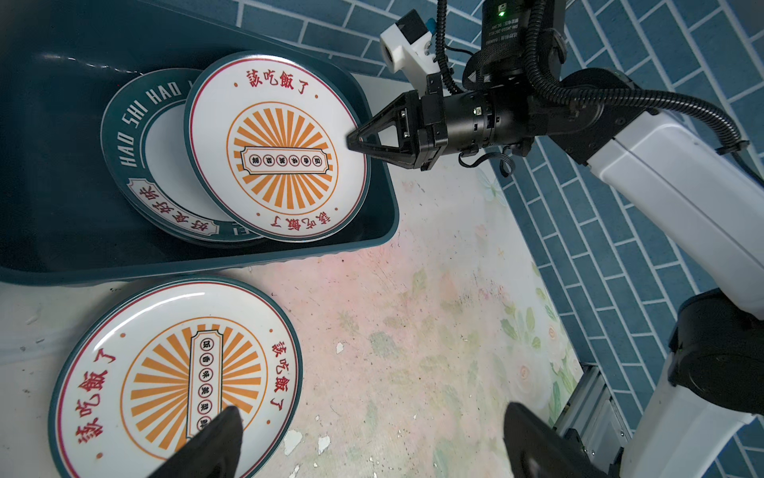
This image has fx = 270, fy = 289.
If the dark teal plastic bin @ (75, 48) were pushed directly toward the centre of the photo, which way would it move in the image, left or right?

right

Is it false that the dark teal plastic bin @ (75, 48) sits left of the photo's centre?

no

